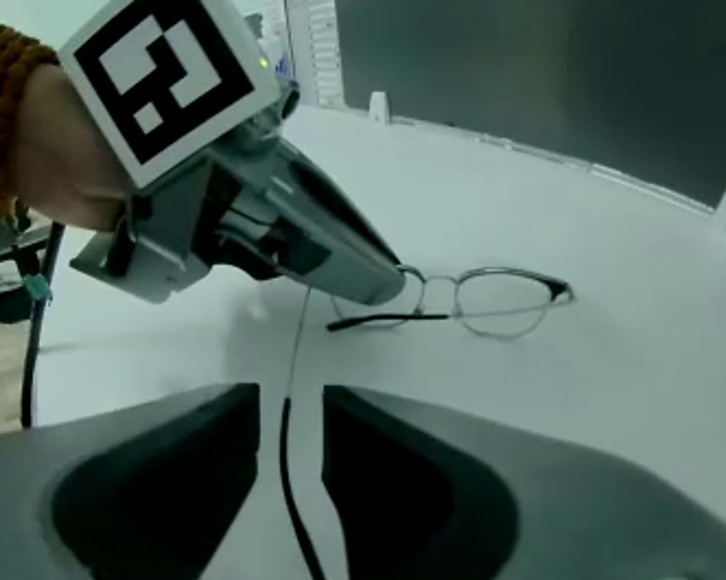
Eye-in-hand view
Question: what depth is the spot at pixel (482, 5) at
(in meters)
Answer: 0.332

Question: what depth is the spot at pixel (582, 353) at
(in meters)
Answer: 0.203

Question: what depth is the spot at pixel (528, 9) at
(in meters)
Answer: 0.303

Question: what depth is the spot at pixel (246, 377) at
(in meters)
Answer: 0.191

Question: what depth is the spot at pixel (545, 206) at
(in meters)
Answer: 0.328

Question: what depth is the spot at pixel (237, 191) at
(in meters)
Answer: 0.121

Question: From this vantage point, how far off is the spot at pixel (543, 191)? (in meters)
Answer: 0.349

